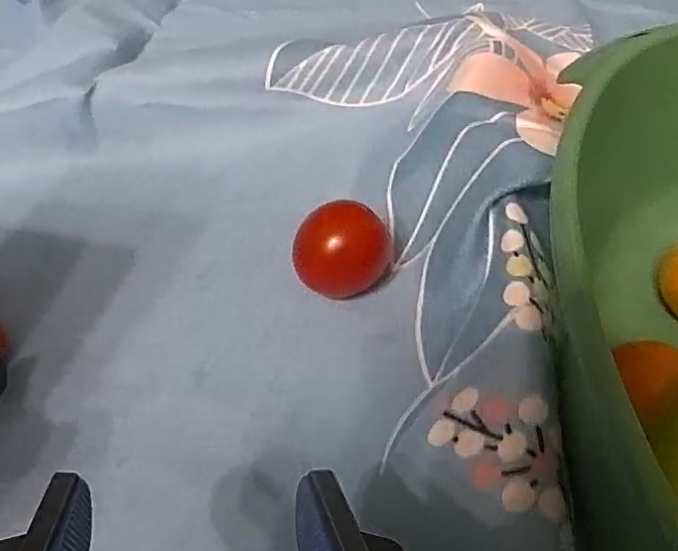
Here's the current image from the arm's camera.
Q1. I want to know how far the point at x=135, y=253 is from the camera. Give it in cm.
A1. About 22.7 cm.

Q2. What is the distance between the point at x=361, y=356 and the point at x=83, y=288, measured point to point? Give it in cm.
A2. About 11.1 cm.

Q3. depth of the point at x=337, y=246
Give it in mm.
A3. About 187 mm from the camera.

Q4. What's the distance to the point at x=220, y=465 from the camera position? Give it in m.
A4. I'd estimate 0.169 m.

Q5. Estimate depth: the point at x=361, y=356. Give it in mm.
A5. Somewhere near 187 mm.

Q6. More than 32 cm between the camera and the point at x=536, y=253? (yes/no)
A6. No

